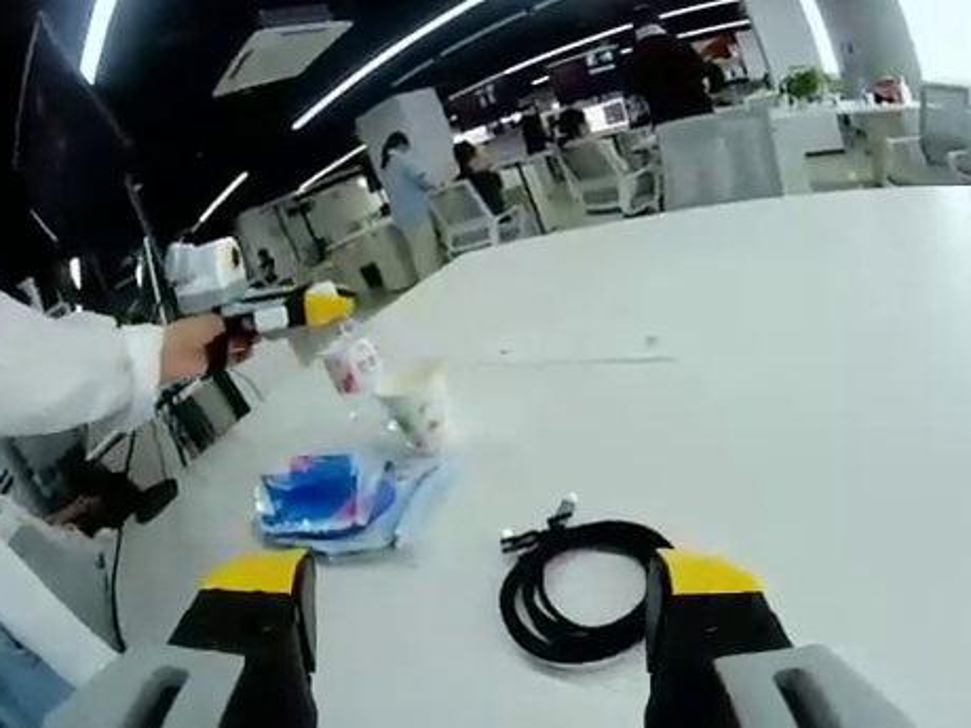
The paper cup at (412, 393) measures 0.06 m across.
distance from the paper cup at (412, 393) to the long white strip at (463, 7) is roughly 4.57 m
